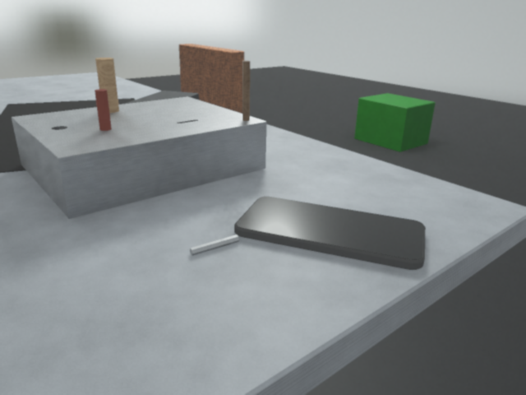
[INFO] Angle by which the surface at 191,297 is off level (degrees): 0 degrees
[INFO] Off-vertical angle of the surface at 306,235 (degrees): 89 degrees
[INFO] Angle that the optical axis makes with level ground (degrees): 24 degrees
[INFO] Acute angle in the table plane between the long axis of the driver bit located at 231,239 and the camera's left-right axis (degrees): 34 degrees
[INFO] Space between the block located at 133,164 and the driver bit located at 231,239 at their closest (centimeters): 10.7 cm
